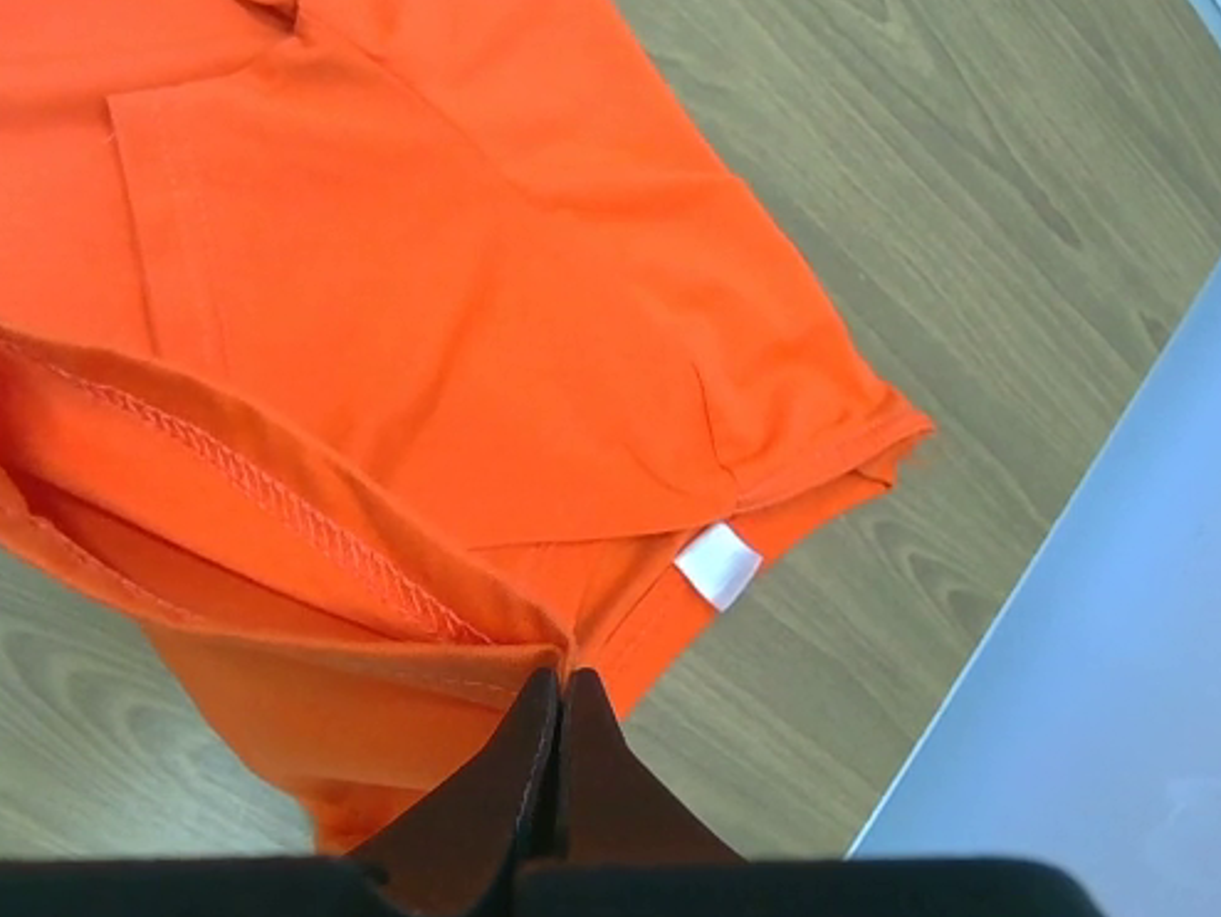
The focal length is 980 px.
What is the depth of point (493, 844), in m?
0.084
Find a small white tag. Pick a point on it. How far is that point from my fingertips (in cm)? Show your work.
Where the fingertips would meet: pixel (566, 692), depth ≈ 14.9 cm
Small white tag: pixel (720, 564), depth ≈ 36.9 cm
Ahead = object depth - fingertip depth = 36.9 - 14.9 = 22.0 cm
Right of the fingertips ≈ 5.0 cm
Down from the fingertips ≈ -2.0 cm
Total distance = √(ahead² + right² + down²) = √(22.0² + 5.0² + (-2.0)²) = 22.6 cm
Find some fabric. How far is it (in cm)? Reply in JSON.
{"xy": [334, 312], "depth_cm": 31.2}
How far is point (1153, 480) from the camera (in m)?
0.463
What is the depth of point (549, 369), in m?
0.339
